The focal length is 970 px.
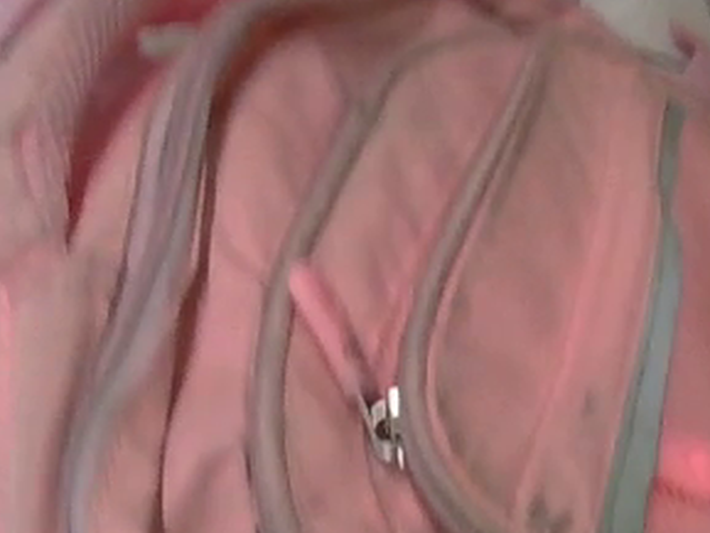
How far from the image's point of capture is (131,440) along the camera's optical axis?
0.195 metres

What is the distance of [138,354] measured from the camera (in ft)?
0.670

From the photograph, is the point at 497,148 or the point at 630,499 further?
the point at 497,148

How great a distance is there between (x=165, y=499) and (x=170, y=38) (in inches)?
5.00

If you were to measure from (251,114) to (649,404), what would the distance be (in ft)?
0.396

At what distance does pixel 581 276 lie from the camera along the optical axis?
0.822ft

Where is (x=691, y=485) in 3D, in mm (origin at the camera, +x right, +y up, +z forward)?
(76, -50, 210)

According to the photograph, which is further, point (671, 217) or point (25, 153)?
point (671, 217)

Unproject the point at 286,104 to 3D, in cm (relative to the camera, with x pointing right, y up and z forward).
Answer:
(-1.6, 4.1, 25.4)

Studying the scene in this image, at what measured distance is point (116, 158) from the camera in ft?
0.763

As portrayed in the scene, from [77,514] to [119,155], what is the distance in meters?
0.084

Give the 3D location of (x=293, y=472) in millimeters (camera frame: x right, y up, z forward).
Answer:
(-12, -41, 197)

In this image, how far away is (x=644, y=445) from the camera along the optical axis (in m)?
0.216

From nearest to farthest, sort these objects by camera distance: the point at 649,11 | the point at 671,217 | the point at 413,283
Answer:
the point at 413,283 < the point at 671,217 < the point at 649,11

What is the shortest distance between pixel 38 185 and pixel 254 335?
0.055m

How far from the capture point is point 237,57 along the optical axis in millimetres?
254

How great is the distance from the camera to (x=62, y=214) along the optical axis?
0.220m

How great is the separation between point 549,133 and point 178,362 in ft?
0.419

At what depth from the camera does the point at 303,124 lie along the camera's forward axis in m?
0.253

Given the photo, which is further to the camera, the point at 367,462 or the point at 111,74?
the point at 111,74

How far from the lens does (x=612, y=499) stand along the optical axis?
0.671ft

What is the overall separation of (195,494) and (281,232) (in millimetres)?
67

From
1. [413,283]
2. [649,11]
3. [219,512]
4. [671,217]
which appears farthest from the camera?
[649,11]
